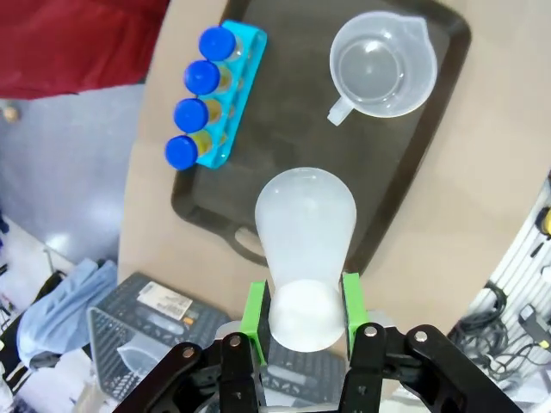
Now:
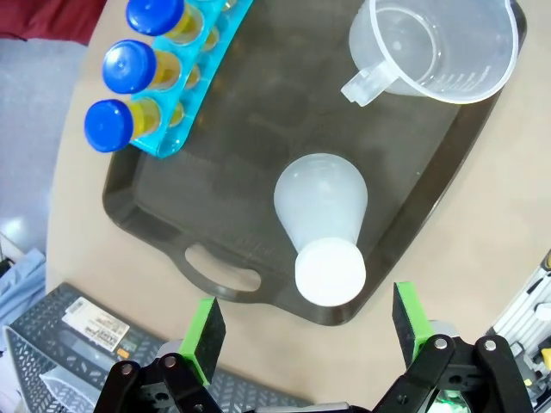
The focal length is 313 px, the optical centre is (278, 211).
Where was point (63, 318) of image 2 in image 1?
[138, 298]
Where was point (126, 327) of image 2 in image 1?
[190, 301]
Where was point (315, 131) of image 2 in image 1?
[318, 139]
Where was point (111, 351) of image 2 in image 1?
[178, 320]
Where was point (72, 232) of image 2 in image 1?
[143, 230]
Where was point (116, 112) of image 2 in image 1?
[186, 143]
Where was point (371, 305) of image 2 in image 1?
[378, 265]
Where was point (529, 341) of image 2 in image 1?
[542, 303]
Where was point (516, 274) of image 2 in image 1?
[498, 235]
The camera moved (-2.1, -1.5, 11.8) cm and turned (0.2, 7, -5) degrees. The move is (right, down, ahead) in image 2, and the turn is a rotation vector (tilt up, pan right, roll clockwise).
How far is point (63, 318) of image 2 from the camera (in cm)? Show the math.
Same point in image 1: (138, 298)
Lens distortion: too large to triangulate
Depth by eye ≈ 31.5 cm
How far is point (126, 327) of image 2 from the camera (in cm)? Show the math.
Same point in image 1: (190, 301)
Lens distortion: too large to triangulate
Depth by eye ≈ 36.8 cm
